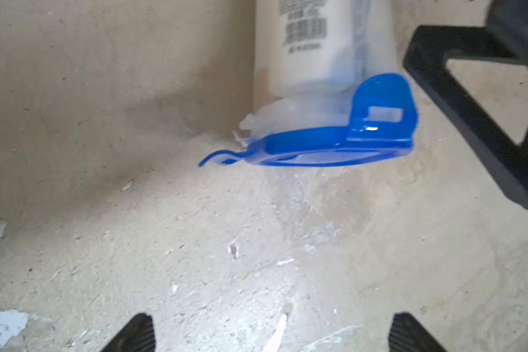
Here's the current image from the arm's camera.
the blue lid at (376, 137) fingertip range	8.1 centimeters
